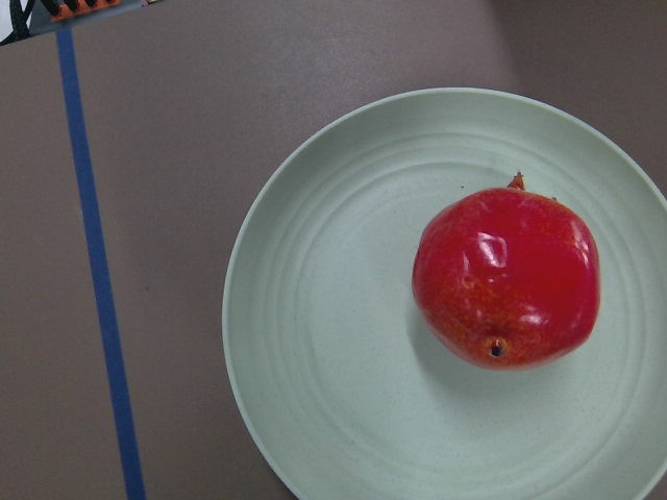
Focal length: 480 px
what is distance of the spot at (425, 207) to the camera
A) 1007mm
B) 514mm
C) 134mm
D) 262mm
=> D
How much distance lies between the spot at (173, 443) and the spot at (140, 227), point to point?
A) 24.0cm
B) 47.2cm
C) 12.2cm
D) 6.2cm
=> C
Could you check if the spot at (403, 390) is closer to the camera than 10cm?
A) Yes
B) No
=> B
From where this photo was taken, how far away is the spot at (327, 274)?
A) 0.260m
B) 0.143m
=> A
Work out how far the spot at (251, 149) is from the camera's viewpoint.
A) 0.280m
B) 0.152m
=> A
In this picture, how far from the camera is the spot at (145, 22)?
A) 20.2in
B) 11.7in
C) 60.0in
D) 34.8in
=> B
